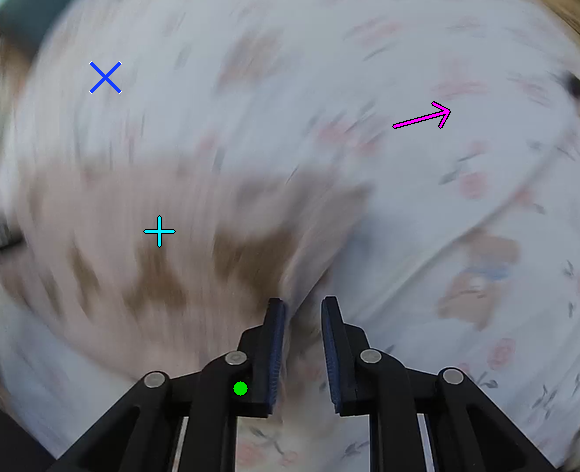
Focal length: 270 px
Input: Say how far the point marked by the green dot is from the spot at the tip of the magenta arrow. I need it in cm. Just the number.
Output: 21.1
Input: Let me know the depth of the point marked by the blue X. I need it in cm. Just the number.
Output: 22.1
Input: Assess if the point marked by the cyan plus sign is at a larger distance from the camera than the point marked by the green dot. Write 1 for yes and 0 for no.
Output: 1
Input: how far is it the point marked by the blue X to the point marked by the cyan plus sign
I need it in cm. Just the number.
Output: 23.8
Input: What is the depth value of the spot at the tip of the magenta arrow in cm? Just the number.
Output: 16.0
